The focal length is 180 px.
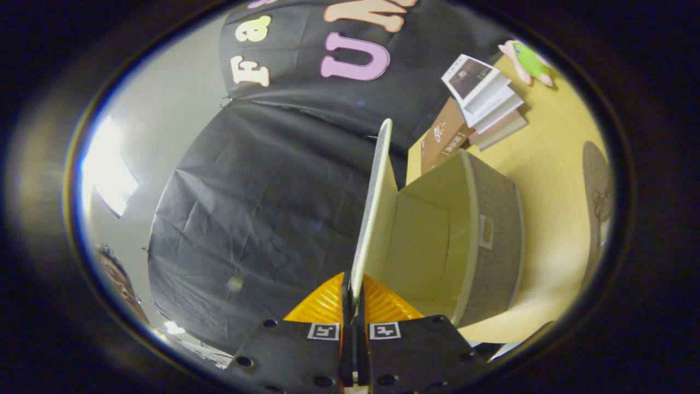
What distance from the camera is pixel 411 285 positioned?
0.32 metres

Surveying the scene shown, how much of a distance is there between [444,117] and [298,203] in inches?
28.63

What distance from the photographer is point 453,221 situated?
1.267 feet

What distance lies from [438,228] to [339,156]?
72.0cm

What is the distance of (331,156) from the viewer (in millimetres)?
932

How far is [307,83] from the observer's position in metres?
0.75

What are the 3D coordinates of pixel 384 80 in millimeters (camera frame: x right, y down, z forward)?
(143, -676, 650)

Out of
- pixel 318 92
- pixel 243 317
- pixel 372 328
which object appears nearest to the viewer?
pixel 372 328

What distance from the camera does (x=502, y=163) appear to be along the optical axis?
29.5cm

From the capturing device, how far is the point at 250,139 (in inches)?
34.64

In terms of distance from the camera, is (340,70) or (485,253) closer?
(485,253)

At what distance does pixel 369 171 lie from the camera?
0.93 metres

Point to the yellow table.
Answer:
[552, 164]

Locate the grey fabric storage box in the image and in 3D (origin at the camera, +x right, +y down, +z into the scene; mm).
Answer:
(495, 230), at (167, 35, 163)

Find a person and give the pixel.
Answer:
(117, 282)

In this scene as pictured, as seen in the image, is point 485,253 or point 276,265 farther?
point 276,265

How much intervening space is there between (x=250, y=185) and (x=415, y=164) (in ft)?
2.71

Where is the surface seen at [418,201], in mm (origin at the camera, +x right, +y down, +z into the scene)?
(141, -7, 379)

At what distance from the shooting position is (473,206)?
0.17m

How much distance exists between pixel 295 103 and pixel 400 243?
110.8 centimetres

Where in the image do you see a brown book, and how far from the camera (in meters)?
(444, 139), 0.457 meters
